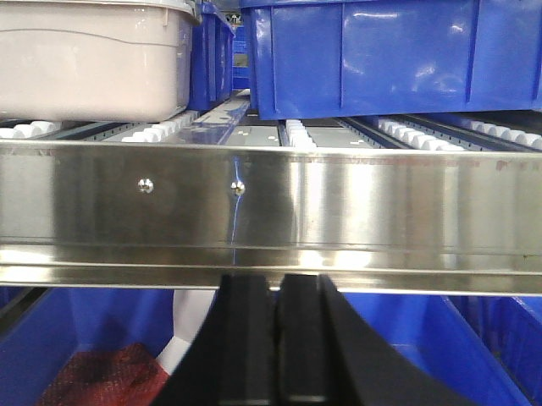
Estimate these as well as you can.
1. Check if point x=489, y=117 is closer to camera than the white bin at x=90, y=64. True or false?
false
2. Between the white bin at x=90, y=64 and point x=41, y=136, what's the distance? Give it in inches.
about 3.9in
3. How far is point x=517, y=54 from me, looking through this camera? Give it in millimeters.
about 589mm
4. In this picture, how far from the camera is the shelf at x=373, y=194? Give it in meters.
about 0.260m
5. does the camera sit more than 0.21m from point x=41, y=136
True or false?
true
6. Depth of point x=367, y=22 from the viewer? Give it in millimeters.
about 585mm
